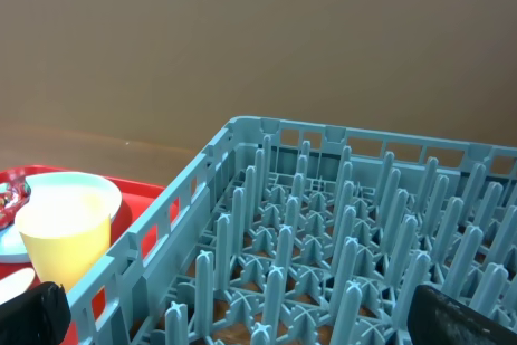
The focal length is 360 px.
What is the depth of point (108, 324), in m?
0.24
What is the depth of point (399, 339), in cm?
29.0
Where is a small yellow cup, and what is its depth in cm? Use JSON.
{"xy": [64, 218], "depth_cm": 32.8}
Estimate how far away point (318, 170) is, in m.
0.52
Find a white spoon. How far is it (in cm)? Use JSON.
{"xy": [9, 287], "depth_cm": 32.3}
